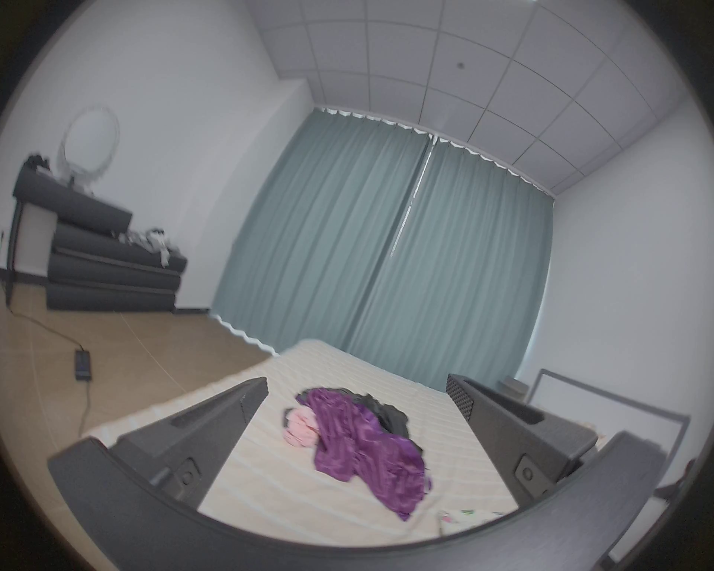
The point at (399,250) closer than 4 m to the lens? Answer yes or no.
Yes.
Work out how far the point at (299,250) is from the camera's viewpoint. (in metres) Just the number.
1.82
